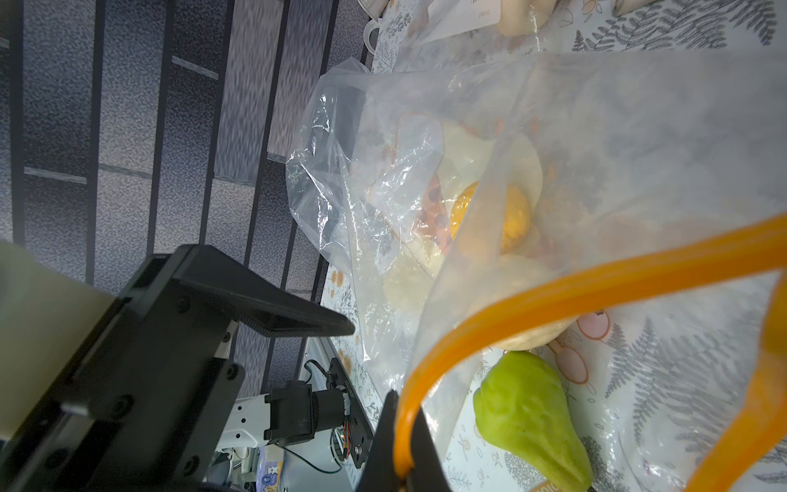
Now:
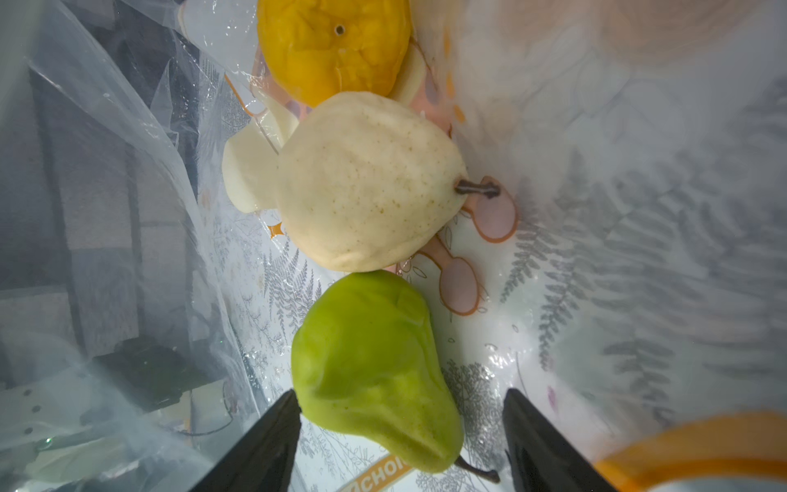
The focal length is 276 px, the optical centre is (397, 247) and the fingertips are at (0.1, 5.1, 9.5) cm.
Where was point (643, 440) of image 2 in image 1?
out of view
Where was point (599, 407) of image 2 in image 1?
[678, 473]
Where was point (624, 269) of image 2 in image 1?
[683, 389]
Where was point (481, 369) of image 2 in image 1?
[592, 441]
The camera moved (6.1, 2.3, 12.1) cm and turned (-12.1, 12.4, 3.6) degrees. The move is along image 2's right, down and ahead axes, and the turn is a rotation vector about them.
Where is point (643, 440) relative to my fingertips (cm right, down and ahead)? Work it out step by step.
Same point in image 1: out of view, so can't triangulate
Depth ≈ 8.9 cm
Right of the camera ≈ 8.0 cm
Down from the camera ≈ 5.8 cm
Offset = (right, down, depth) - fingertips = (8.0, 5.8, 8.9) - (0.1, 5.1, 9.5) = (7.9, 0.7, -0.6) cm
Would the fingertips close on that exact spot? no
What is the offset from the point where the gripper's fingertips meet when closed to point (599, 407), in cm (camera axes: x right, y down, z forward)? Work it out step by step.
Same point in image 1: (678, 473)
Lens distortion: small, but non-square pixels can throw off triangulation
Depth ≈ 9.7 cm
Right of the camera ≈ 7.1 cm
Down from the camera ≈ 5.2 cm
Offset = (right, down, depth) - fingertips = (7.1, 5.2, 9.7) - (0.1, 5.1, 9.5) = (7.0, 0.1, 0.2) cm
Would the fingertips close on that exact spot? no
